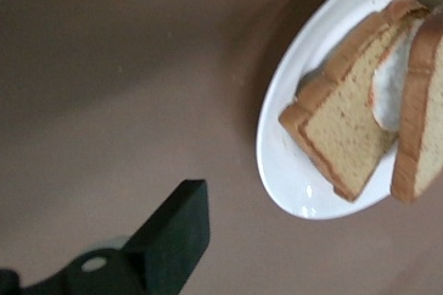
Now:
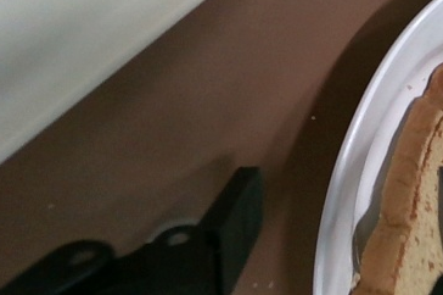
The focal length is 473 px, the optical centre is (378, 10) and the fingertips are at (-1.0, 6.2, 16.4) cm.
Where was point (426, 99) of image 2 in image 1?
[381, 14]
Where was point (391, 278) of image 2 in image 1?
[315, 105]
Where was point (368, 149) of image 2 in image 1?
[329, 28]
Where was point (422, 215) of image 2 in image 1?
[349, 81]
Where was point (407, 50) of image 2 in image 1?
out of view
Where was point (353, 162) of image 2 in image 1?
[316, 31]
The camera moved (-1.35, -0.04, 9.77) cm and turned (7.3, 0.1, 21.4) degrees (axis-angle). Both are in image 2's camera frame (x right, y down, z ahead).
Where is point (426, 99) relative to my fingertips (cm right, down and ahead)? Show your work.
Same point in image 1: (381, 14)
Lens distortion: small
With the camera's turn undone = (381, 14) rotated by (-7.3, -0.1, -21.4) degrees = (393, 72)
Disparity in x = 393 - 426 = -33 px
Pixels from centre = 393 - 378 = 15 px
Depth = (focal length · move right - pixels from centre · move ahead) / disparity = (473 · (-1.35) - 15 · 9.77) / (-33) = (-638.55 - 146.55) / (-33) = -785.1 / (-33) = 23.8 cm
Right of the camera = (x - centre x) · depth / focal length = (426 - 378) · 23.8 / 473 = 2.4 cm
Down from the camera = (y - centre y) · depth / focal length = (99 - 10) · 23.8 / 473 = 4.5 cm
From the fingertips = (right, down, depth) - fingertips = (2.4, 4.5, 23.8) - (-1.0, 6.2, 16.4) = (3.4, -1.7, 7.4) cm
If I closed now, would that point be between the fingertips? no
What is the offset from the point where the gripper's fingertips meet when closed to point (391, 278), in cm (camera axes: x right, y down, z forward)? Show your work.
Same point in image 1: (315, 105)
Lens distortion: small
With the camera's turn undone = (315, 105) rotated by (-7.3, -0.1, -21.4) degrees = (364, 186)
Disparity in y = 186 - 278 = -92 px
Pixels from centre = 186 - 10 = 176 px
Depth = (focal length · move down - pixels from centre · move ahead) / disparity = (473 · (-0.04) - 176 · 9.77) / (-92) = (-18.92 - 1719.52) / (-92) = -1738.44 / (-92) = 18.9 cm
Right of the camera = (x - centre x) · depth / focal length = (391 - 378) · 18.9 / 473 = 0.5 cm
Down from the camera = (y - centre y) · depth / focal length = (278 - 10) · 18.9 / 473 = 10.7 cm
From the fingertips = (right, down, depth) - fingertips = (0.5, 10.7, 18.9) - (-1.0, 6.2, 16.4) = (1.5, 4.5, 2.5) cm
If I closed now, would that point be between the fingertips? no
